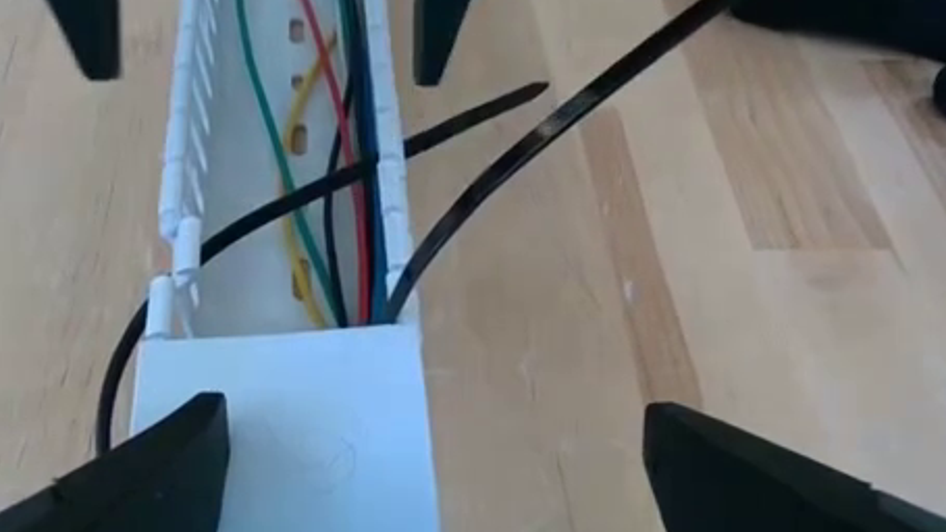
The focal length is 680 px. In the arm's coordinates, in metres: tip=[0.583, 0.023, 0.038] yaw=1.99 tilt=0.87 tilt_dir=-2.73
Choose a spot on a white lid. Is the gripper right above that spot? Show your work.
White lid: pixel (287, 495)
Where the gripper would land: (429, 514)
Error right in the image ≈ -0.024 m
Error up in the image ≈ -0.012 m (as if seen from straight overhead; perspective puts the point's pixel above the landing spot)
Image right, in the arm's axes = (cos(yaw), sin(yaw)) = (cos(1.99), sin(1.99)) = (-0.407, 0.913)
Image up, in the arm's axes = (-sin(yaw), cos(yaw)) = (-0.913, -0.407)
Move = error right × image right + error up × image up = -0.024 × (-0.407, 0.913) + (-0.012) × (-0.913, -0.407) = (0.021, -0.017) m
New position = tip + move = (0.583, 0.023) + (0.021, -0.017) = (0.604, 0.006) m
Length of the move = √(0.021² + (-0.017)²) = 0.027 m
Lined up (within 0.02 m)? 0.027 ≥ 0.02, so no
